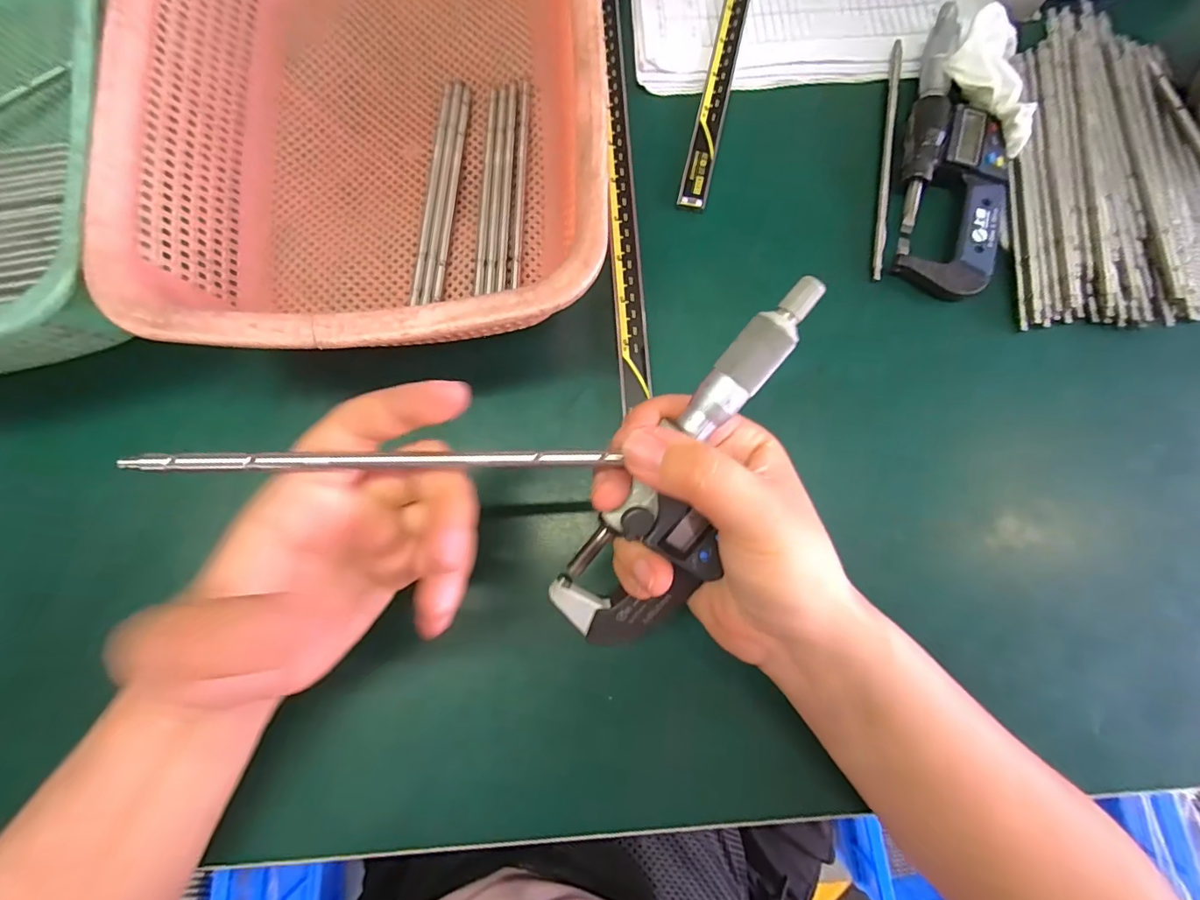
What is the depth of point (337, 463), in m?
0.167
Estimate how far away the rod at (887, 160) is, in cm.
29.6
